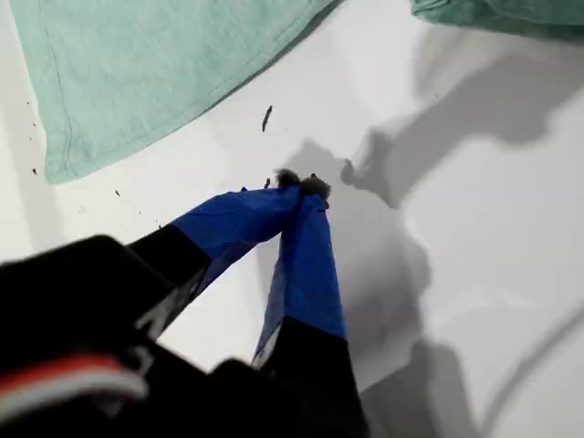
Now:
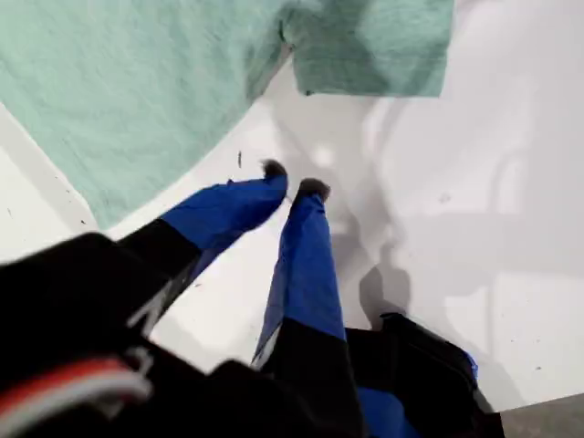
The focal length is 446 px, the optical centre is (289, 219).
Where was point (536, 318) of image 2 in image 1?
out of view
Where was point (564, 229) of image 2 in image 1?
out of view
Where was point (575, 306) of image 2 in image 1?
out of view
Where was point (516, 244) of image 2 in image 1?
out of view
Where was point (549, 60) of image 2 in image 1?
out of view
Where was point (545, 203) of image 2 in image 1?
out of view
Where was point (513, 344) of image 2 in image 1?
out of view
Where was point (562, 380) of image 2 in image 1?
out of view
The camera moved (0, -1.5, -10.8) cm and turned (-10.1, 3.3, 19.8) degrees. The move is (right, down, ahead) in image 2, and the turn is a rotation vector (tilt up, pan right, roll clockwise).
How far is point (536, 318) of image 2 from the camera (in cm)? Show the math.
Match in image 1: out of view, so can't triangulate
Depth: about 27.7 cm
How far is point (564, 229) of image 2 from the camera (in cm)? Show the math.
Match in image 1: out of view, so can't triangulate
Depth: about 24.5 cm
